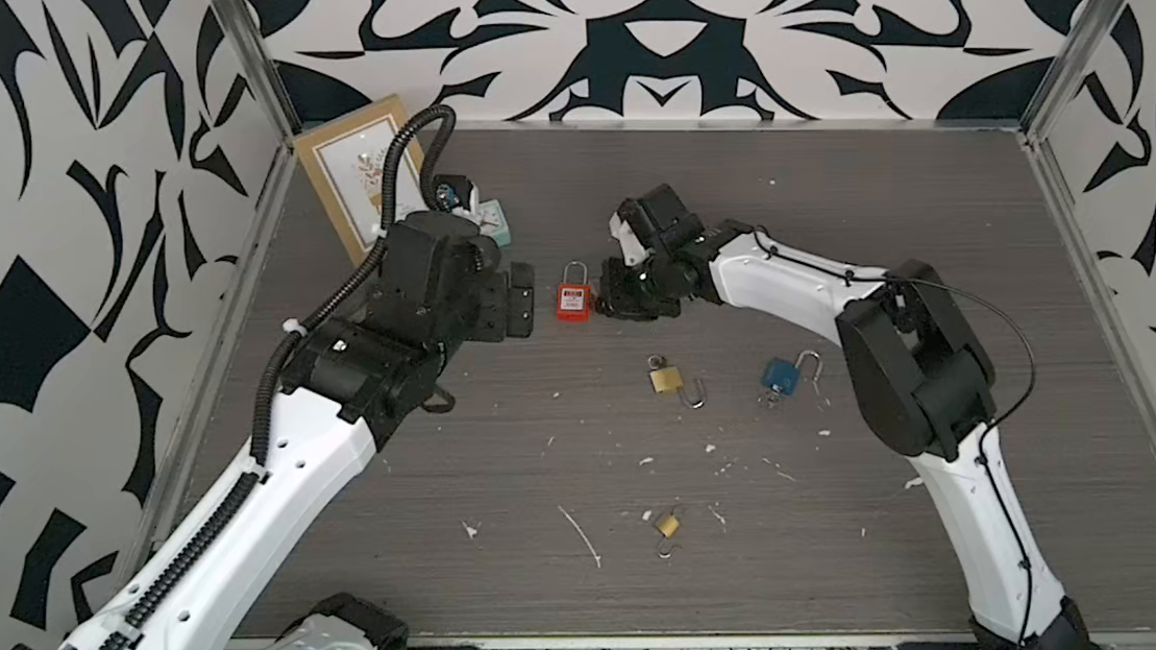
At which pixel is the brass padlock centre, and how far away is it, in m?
(665, 381), 0.962 m
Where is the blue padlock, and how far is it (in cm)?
(782, 375), 96.4 cm
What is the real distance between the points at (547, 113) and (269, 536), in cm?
89.5
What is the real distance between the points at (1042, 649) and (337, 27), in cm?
110.4
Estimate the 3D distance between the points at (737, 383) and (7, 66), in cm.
81.3
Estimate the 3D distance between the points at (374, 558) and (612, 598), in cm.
25.5
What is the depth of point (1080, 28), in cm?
113.3
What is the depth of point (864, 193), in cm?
121.4
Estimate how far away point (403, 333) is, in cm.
57.1
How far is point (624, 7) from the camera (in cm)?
112.6
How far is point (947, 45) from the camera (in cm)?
118.3
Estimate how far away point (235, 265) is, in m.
1.129
